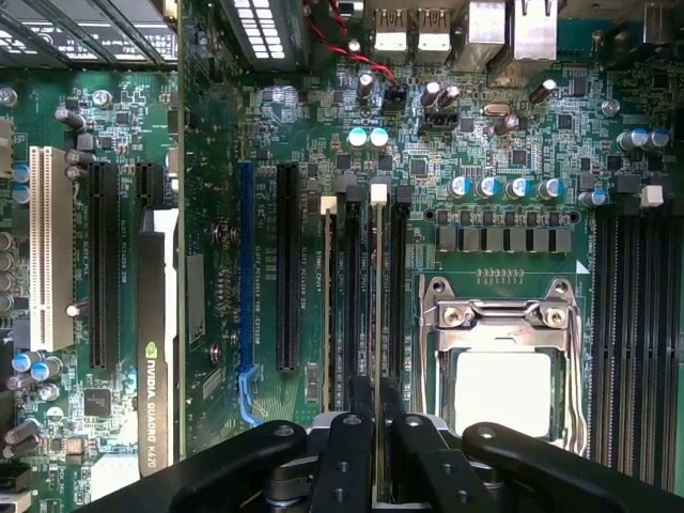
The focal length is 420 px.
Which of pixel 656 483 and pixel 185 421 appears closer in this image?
pixel 185 421

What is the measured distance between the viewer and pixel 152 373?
0.120 metres

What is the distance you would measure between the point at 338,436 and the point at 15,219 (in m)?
0.175

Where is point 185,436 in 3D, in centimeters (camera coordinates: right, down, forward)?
(-4.5, 5.0, 12.0)

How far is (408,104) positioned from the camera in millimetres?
188

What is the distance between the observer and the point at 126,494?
75 mm

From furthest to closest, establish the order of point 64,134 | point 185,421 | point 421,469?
1. point 64,134
2. point 185,421
3. point 421,469

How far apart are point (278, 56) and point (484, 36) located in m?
0.082

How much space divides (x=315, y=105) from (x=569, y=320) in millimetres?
149

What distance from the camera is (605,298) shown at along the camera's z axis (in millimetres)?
190

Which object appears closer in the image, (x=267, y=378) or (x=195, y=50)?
(x=195, y=50)

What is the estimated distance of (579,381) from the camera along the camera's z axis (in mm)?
188

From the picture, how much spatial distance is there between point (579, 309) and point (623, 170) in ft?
0.218

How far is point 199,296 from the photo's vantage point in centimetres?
13.1

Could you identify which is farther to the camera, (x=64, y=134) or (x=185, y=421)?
(x=64, y=134)

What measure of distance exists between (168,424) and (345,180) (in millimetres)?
119

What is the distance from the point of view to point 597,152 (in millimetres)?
190

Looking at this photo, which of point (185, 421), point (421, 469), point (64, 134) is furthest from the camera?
point (64, 134)

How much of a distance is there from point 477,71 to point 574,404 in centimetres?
15.6

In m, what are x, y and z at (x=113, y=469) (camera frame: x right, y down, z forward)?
(-0.099, 0.091, 0.182)

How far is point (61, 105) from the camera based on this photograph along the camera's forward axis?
0.609 feet

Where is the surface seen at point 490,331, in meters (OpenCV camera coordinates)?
(0.066, 0.031, 0.186)

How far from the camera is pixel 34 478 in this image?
0.190 m
